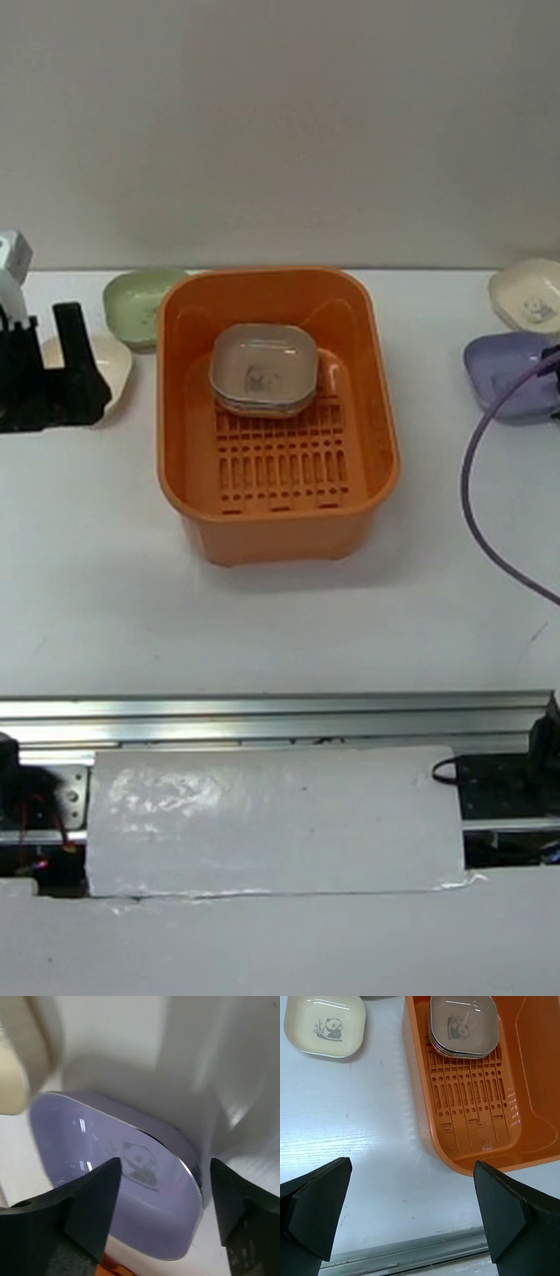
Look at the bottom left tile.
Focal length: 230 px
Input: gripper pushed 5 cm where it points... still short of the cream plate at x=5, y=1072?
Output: Yep
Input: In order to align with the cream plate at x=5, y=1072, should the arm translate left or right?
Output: left
